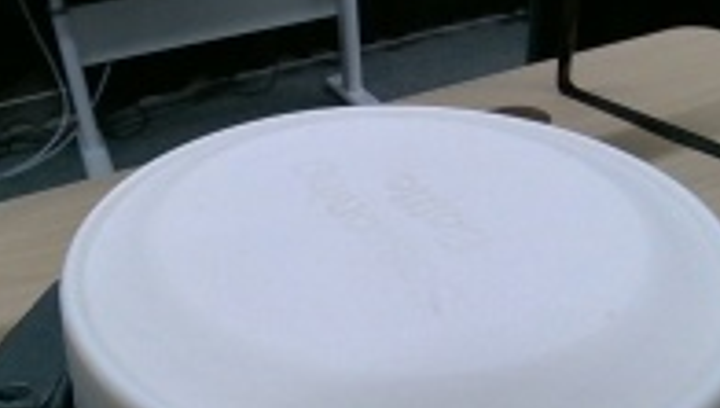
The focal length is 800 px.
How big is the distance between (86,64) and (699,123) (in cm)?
163.4

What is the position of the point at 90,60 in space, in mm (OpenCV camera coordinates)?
(-647, -340, 1899)

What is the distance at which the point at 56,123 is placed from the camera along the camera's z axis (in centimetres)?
216.6

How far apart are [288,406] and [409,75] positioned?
2393 mm

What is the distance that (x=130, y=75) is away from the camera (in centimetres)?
221.2

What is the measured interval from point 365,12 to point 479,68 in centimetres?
39.4

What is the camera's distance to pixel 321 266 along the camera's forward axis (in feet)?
0.241

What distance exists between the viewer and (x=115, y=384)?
6.2cm

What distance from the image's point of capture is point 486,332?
6.6cm

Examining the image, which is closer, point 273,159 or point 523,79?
point 273,159

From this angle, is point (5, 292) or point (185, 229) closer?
point (185, 229)

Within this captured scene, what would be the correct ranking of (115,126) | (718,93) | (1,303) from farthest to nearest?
(115,126)
(718,93)
(1,303)

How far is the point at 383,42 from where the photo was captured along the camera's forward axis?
2610 millimetres

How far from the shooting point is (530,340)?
6.6 centimetres

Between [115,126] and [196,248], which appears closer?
[196,248]

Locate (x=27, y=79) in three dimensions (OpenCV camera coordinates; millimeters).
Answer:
(-890, -333, 2106)

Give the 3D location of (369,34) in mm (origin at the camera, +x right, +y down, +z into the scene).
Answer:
(21, -525, 2573)

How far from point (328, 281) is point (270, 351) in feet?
0.033

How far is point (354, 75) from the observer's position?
221.4 centimetres

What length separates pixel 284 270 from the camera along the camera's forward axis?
0.239ft

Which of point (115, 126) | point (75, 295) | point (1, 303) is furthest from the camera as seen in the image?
point (115, 126)
